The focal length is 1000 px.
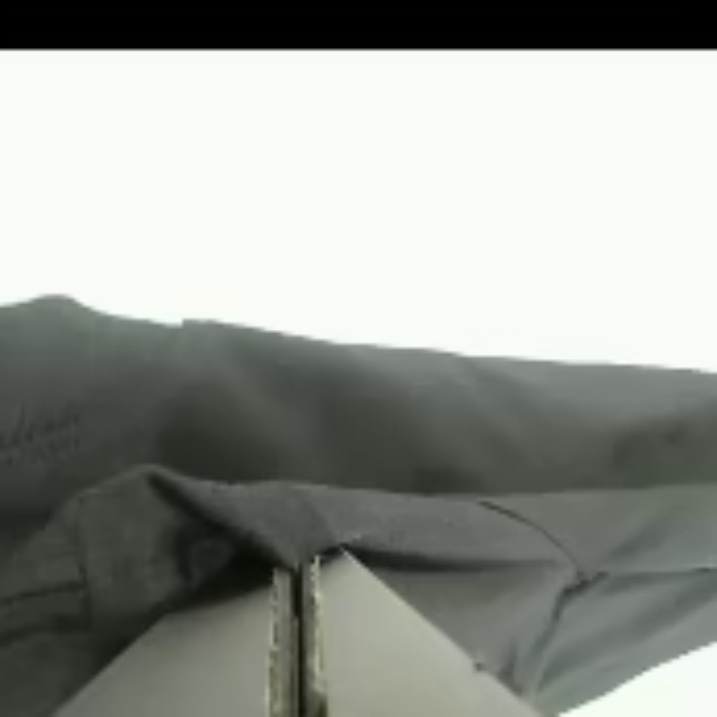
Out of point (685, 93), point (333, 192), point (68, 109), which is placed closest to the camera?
point (68, 109)

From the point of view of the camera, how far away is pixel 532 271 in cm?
33.0

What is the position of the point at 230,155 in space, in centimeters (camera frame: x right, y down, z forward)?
(-2.9, -4.6, 22.8)

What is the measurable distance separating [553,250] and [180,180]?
15.4 cm

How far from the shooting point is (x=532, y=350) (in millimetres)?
345

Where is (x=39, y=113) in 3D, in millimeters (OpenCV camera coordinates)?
(-61, -47, 192)

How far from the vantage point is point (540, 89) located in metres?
0.303

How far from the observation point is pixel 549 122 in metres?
0.311

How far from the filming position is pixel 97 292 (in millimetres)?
213

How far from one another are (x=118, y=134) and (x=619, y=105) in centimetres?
19.1

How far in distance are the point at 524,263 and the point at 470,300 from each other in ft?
0.087

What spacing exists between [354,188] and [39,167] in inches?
3.56

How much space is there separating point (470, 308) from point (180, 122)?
12.6 cm

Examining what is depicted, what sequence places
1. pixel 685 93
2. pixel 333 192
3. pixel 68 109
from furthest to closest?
pixel 685 93 → pixel 333 192 → pixel 68 109

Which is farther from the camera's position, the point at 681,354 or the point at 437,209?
the point at 681,354

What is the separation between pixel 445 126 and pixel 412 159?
0.015 m

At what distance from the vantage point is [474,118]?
0.285m

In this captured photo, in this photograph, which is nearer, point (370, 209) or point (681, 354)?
point (370, 209)

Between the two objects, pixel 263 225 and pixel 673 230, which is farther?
pixel 673 230

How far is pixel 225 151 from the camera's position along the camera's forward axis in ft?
0.744

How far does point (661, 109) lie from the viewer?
35.5cm

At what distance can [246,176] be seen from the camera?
23.6cm

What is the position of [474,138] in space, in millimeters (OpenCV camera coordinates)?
(33, -62, 288)
